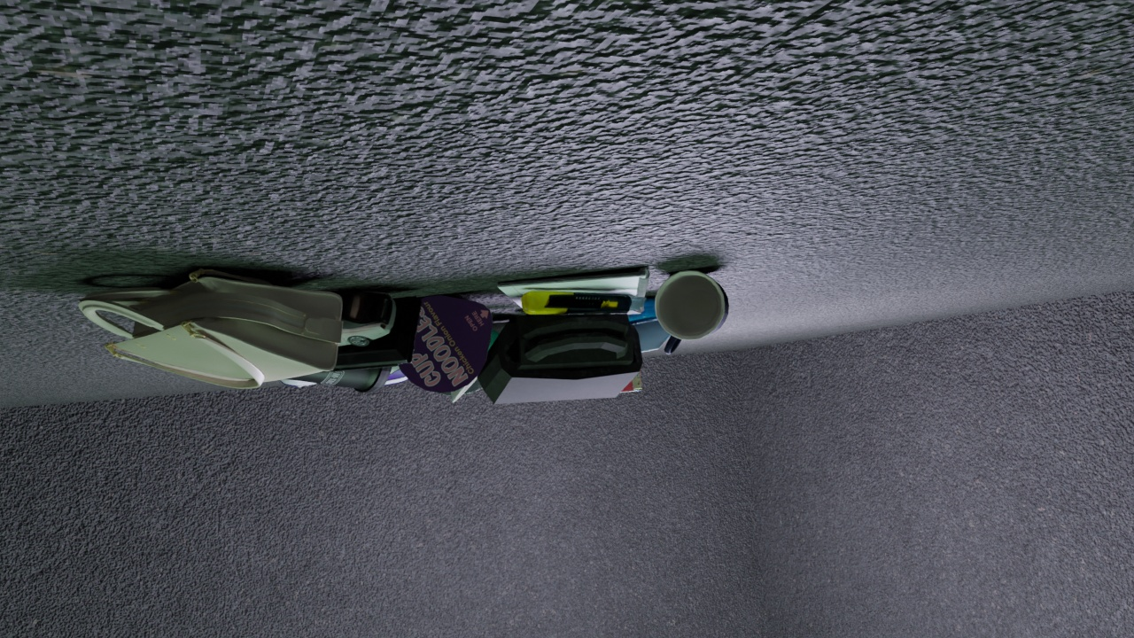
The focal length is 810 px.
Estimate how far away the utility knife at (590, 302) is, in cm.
102.1
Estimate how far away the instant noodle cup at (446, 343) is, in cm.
106.7
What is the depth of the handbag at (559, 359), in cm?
107.7
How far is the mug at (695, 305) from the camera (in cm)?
104.2
